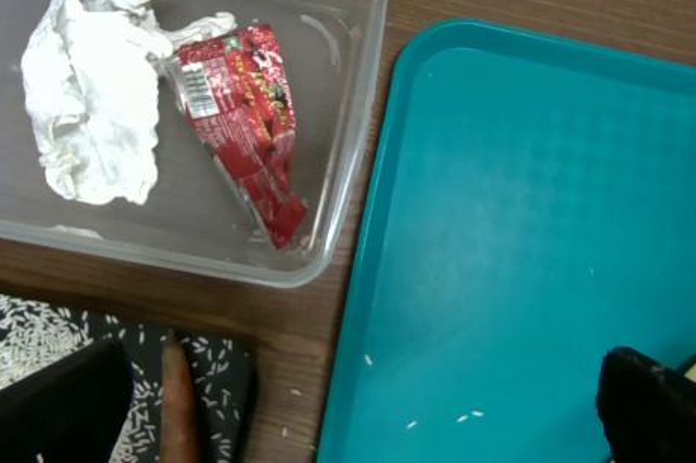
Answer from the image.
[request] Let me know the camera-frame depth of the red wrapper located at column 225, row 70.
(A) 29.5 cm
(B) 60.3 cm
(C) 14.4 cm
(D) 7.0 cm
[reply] A
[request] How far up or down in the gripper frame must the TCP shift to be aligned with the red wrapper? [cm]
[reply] up: 0.9 cm
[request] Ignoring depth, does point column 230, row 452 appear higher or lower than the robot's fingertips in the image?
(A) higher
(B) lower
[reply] B
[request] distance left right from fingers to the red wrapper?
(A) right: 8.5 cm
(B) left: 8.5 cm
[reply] B
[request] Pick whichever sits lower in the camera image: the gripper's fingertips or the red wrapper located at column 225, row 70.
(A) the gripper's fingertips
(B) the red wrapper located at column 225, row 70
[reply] A
